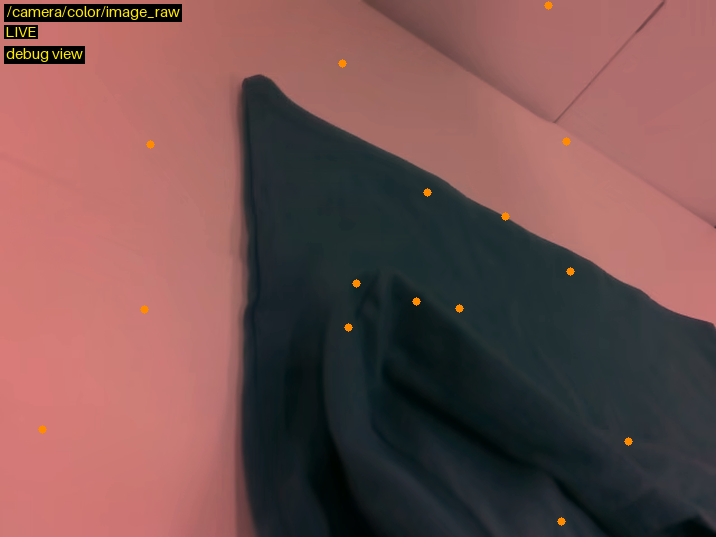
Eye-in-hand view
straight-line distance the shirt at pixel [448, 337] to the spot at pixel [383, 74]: 39 centimetres
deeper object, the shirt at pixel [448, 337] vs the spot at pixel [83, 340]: The shirt at pixel [448, 337]
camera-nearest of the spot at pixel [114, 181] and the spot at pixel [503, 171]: The spot at pixel [114, 181]
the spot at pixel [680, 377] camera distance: 57 centimetres
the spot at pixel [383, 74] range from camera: 67 centimetres
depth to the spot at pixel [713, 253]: 98 centimetres
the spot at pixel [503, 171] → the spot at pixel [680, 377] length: 25 centimetres
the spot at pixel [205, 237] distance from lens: 34 centimetres
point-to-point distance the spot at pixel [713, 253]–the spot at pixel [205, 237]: 87 centimetres
